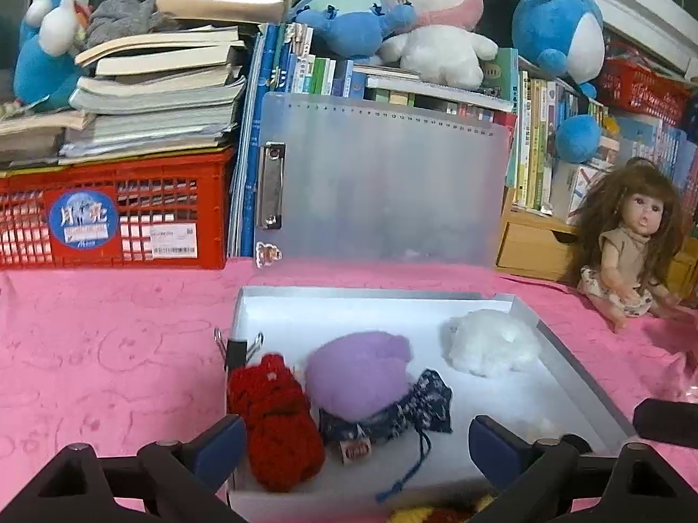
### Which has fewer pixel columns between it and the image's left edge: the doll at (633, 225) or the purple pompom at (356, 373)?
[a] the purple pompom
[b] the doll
[a]

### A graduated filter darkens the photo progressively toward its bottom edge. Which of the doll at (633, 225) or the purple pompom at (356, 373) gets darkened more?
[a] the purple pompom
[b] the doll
[a]

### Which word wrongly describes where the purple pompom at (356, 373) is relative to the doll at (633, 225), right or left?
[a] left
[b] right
[b]

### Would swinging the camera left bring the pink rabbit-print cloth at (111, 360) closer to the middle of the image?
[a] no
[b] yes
[b]

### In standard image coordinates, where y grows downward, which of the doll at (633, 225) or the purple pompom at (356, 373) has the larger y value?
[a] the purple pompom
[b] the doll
[a]

